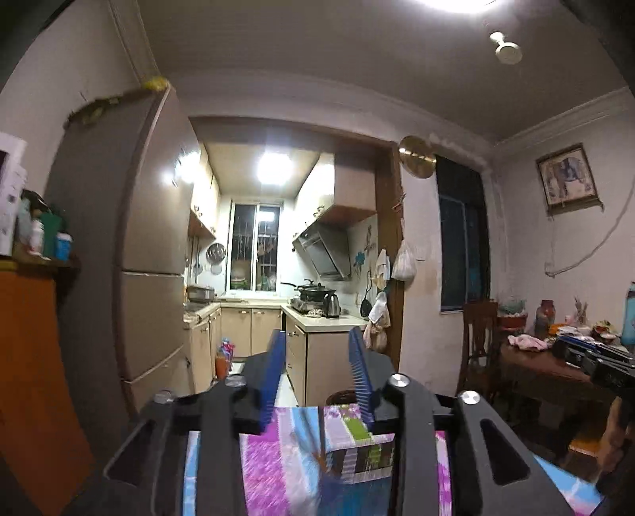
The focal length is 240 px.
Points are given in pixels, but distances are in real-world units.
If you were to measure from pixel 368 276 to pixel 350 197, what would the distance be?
666 mm

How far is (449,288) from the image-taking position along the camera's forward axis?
1.749m

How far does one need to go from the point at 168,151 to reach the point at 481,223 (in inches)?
98.95

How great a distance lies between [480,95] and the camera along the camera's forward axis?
1216mm

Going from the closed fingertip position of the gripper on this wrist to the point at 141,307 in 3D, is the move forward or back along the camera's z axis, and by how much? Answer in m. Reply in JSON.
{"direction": "forward", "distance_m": 0.540}

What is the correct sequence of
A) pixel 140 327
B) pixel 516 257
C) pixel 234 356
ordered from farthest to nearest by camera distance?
pixel 234 356 > pixel 516 257 > pixel 140 327

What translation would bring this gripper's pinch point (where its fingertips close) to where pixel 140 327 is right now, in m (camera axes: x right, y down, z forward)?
(-0.598, 0.158, 0.525)

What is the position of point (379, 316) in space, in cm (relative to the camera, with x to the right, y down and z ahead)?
(42.3, 31.2, 158.2)

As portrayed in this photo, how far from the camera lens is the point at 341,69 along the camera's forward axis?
1.283 m

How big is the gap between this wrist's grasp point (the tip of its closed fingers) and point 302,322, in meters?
1.735

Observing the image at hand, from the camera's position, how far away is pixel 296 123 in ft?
4.630

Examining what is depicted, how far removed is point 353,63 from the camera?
3.967ft

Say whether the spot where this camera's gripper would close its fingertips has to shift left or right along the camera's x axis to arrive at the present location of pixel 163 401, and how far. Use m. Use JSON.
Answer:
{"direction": "left", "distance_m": 0.056}

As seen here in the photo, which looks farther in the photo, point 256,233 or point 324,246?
point 256,233

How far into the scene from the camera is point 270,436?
1.564 ft

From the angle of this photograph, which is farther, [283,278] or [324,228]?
[283,278]

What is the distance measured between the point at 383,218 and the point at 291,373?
1693 millimetres

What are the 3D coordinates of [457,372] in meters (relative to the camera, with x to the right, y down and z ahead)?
(1.186, 0.857, 1.673)

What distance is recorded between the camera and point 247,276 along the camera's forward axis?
138.56 inches

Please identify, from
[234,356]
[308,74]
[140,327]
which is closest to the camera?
[140,327]

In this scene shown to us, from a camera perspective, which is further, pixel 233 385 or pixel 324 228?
pixel 324 228

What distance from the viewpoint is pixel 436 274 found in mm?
1631

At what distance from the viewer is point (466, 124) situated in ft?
5.399

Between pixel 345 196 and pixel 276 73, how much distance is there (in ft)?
3.633

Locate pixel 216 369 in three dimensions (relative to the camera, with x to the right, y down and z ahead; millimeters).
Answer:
(-1075, 1059, 2309)

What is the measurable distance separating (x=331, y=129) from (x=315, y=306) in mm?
1497

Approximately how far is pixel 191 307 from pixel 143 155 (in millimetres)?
1928
